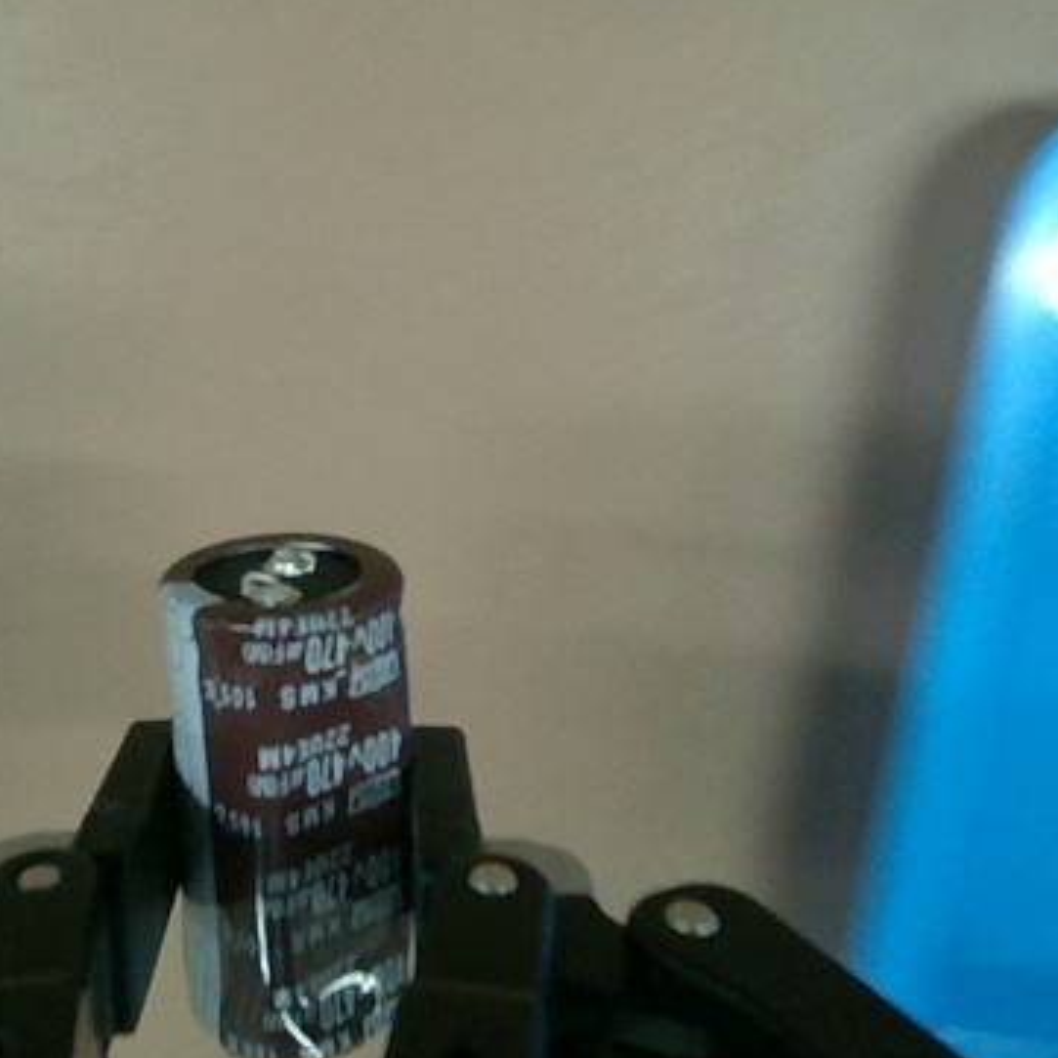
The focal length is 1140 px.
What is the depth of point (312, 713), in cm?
13.1
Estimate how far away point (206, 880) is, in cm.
13.8
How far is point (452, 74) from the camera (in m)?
0.270
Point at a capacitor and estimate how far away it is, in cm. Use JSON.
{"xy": [285, 652], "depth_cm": 12.9}
